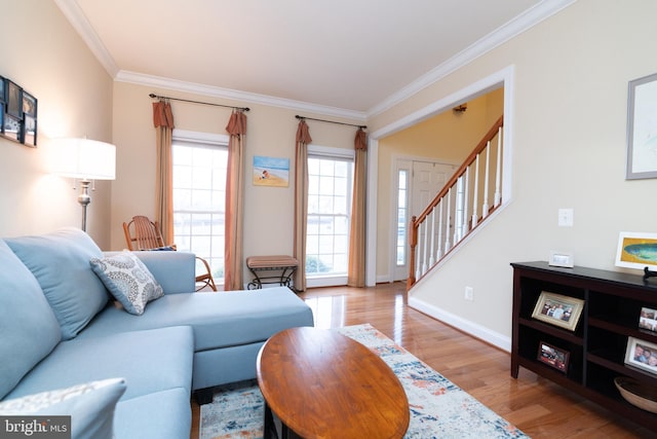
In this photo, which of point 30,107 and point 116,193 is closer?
point 30,107

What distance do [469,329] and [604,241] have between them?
133cm

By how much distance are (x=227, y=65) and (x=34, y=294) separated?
9.49ft

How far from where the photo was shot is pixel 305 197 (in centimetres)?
418

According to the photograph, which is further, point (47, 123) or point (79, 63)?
point (79, 63)

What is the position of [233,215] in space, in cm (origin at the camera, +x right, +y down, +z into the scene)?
(-126, -5, 381)

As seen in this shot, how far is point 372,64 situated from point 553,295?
2699 mm

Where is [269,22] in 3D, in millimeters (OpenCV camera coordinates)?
(-509, -1701, 2482)

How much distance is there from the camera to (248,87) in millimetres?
3762

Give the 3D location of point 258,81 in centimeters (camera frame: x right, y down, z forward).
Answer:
(-88, -171, 358)

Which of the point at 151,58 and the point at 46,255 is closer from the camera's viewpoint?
the point at 46,255

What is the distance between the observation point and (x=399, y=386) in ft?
3.68

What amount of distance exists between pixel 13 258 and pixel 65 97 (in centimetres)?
189

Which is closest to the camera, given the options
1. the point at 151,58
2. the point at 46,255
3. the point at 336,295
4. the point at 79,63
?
the point at 46,255

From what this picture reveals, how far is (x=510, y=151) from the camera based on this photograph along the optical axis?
244cm

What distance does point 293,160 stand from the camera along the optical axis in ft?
13.8

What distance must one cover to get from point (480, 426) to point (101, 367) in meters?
1.81

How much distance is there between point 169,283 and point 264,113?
275cm

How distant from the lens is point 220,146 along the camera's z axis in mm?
3871

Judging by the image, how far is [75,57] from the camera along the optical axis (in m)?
2.48

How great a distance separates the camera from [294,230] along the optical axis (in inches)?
165

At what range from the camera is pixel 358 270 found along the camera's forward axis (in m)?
4.46

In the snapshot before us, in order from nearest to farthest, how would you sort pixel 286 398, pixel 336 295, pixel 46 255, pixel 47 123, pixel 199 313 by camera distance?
pixel 286 398, pixel 46 255, pixel 199 313, pixel 47 123, pixel 336 295
